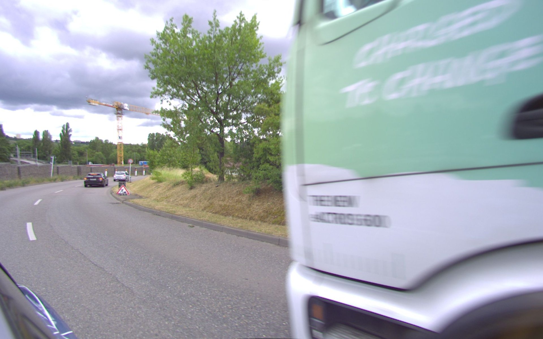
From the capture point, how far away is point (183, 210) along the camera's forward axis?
1177 centimetres

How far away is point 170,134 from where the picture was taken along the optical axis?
1860 cm

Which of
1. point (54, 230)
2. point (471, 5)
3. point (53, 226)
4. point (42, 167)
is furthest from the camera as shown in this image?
point (42, 167)

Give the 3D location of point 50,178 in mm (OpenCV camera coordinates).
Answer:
(-26839, 1202, 34882)

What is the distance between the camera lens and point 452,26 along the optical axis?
1125mm

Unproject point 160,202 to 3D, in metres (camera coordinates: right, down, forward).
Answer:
(-5.50, 1.70, 14.53)

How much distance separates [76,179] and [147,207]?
122 feet

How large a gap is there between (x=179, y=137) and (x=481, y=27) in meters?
18.3

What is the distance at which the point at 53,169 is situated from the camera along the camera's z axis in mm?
37623

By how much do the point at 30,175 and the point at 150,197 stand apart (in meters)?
24.3

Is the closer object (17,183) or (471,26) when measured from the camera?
(471,26)

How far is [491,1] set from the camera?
109 cm

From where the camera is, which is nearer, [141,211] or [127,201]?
[141,211]

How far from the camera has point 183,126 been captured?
1752cm

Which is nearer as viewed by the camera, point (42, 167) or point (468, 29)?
point (468, 29)

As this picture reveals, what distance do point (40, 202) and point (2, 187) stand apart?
360 inches

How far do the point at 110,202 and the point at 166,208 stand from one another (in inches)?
245

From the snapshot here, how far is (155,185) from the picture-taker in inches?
837

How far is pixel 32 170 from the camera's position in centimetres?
3178

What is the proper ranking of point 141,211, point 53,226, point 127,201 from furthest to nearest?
point 127,201 → point 141,211 → point 53,226

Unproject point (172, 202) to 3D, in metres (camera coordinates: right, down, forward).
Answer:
(-4.56, 1.58, 13.60)

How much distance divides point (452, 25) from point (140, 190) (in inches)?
923

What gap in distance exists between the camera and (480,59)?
3.35ft
